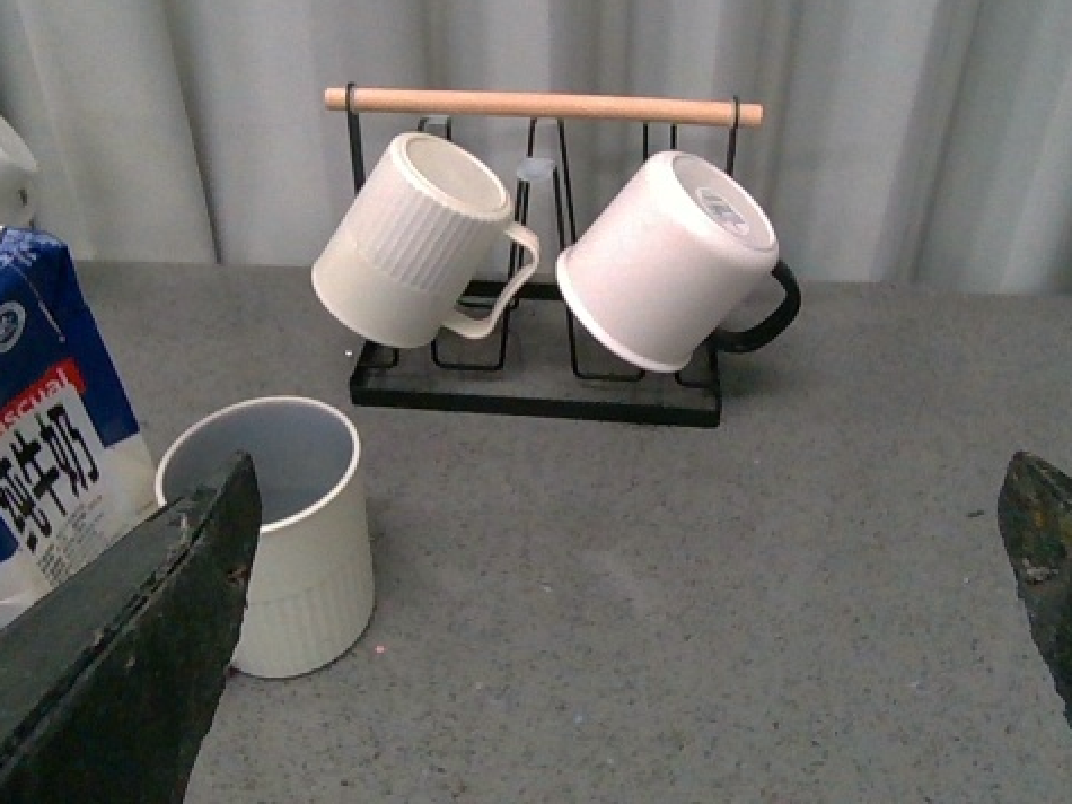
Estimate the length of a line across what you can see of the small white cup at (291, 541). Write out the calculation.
Actual size ≈ 11.9 cm
Edges: (231, 407), (342, 652)
Size in the image = sqrt((342 - 231)^2 + (652 - 407)^2) = 269 px
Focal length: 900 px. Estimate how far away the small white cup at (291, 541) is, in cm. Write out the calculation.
Depth = focal length * actual size / size in the image = 900 * 11.9 / 269 = 39.8 cm
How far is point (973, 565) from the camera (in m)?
0.447
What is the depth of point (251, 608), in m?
0.358
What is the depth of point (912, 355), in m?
0.608
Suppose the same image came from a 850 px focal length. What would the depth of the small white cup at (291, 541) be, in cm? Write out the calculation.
Depth = focal length * actual size / size in the image = 850 * 11.9 / 269 = 37.6 cm
